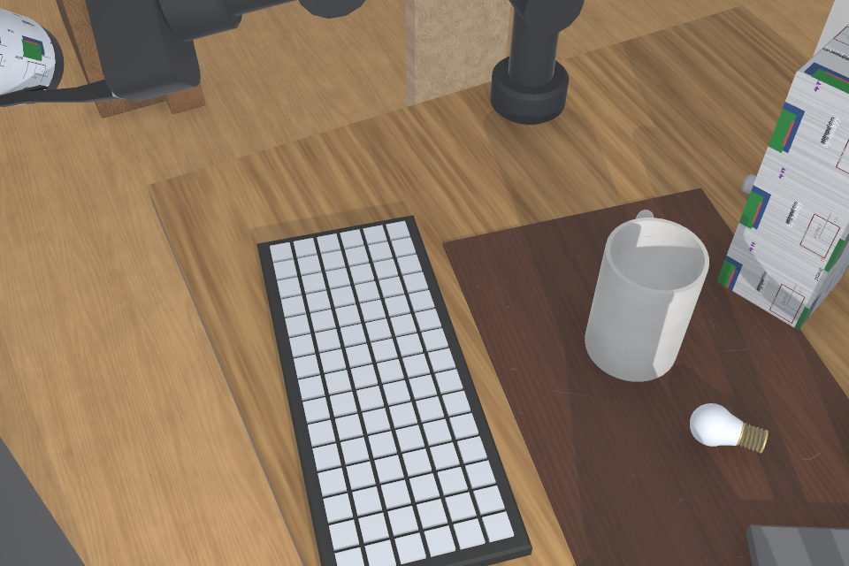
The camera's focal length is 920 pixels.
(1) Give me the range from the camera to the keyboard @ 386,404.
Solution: Around 25.3 inches
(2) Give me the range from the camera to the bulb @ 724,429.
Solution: Around 24.3 inches
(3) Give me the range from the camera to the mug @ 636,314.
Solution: Around 24.3 inches
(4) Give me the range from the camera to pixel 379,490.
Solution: Around 23.7 inches
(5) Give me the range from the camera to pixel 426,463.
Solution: Around 24.0 inches
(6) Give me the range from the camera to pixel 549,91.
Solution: Around 32.9 inches
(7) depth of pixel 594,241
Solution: Around 30.0 inches
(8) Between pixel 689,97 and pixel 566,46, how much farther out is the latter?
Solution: Around 48.3 inches
